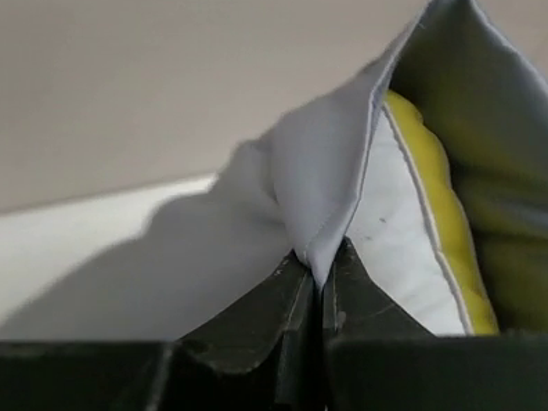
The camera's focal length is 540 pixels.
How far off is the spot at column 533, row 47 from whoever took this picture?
Roughly 833 millimetres

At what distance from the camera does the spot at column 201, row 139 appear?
Roughly 757 millimetres

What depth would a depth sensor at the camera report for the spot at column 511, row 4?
Roughly 734 millimetres

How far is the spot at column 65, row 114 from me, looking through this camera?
Roughly 645 millimetres

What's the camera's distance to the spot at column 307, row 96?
Roughly 758 millimetres

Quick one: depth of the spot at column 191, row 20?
Roughly 593 millimetres

